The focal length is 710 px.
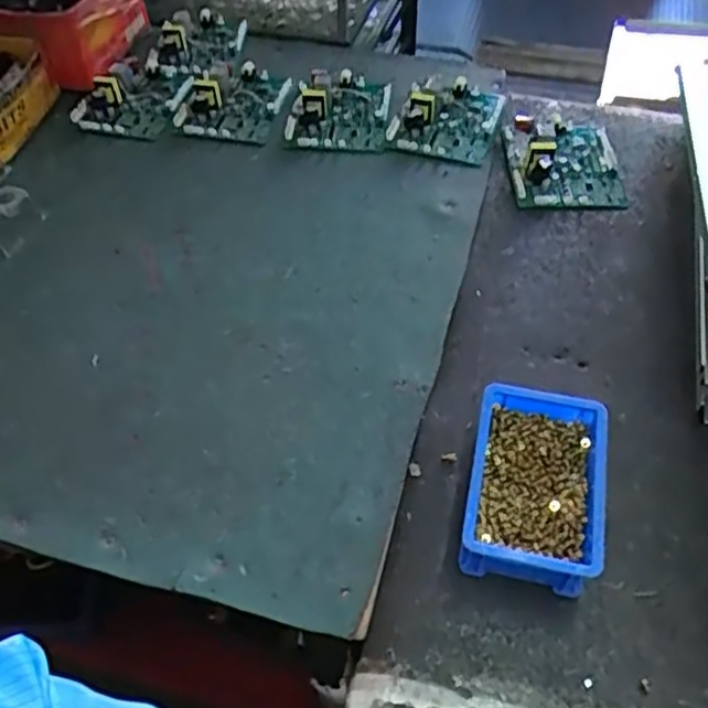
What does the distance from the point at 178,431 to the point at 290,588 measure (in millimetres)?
188

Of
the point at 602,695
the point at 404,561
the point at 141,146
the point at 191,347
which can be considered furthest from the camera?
the point at 141,146

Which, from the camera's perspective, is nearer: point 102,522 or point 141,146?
point 102,522

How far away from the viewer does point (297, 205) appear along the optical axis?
827 millimetres

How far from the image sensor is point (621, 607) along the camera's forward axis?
53.7 cm

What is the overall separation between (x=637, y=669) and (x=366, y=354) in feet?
1.129

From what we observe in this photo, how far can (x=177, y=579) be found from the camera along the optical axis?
0.553 meters

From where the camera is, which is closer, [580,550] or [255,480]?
[580,550]

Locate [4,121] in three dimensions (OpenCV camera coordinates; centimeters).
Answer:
(-43.2, -28.8, 88.4)

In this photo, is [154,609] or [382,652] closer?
[382,652]

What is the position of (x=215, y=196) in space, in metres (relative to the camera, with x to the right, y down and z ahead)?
(-0.163, -0.186, 0.843)

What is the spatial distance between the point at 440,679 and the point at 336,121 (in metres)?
0.665

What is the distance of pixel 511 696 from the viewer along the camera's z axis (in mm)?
498

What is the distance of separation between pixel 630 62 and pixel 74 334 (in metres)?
1.117

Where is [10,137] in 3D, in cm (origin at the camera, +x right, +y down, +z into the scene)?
(-43.6, -27.5, 90.6)

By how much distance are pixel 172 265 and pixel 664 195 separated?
22.87 inches

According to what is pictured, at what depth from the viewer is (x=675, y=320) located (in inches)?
28.23

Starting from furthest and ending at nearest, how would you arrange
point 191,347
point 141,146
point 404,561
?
point 141,146, point 191,347, point 404,561

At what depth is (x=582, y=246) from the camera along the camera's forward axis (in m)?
0.789

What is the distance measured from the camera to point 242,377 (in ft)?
2.228

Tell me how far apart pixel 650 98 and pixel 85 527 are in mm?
1161

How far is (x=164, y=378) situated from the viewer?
684 millimetres

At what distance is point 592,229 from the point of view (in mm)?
809
